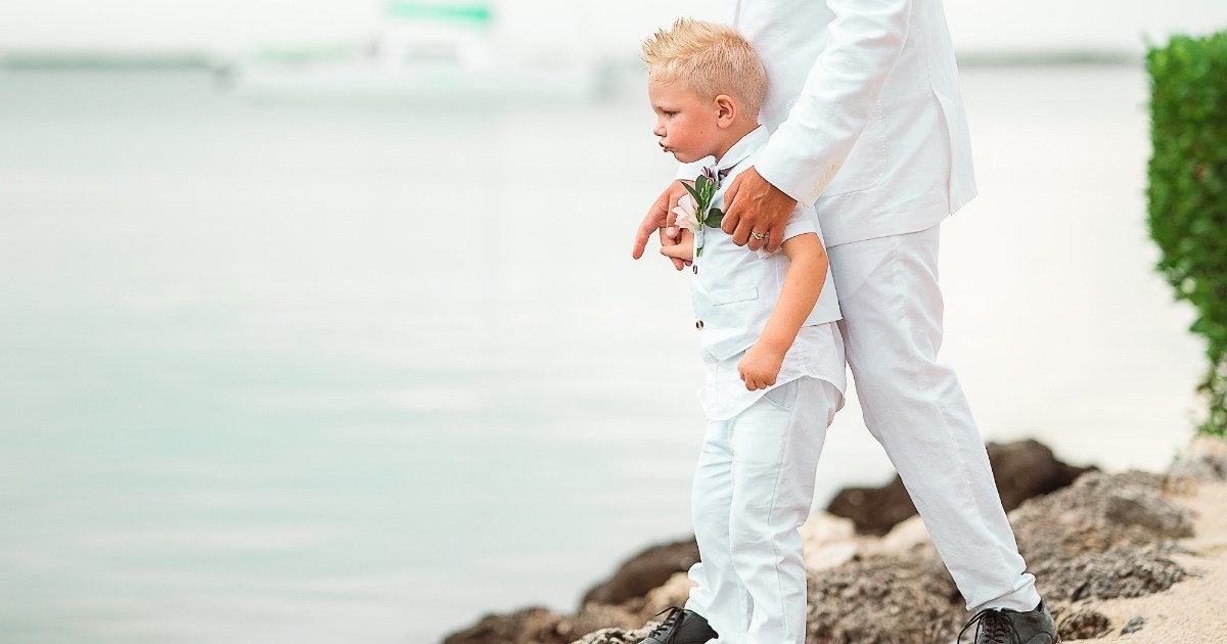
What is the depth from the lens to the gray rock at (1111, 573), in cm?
641.4
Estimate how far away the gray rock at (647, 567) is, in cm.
850.8
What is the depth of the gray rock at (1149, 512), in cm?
775.0
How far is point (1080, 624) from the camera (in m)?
5.969
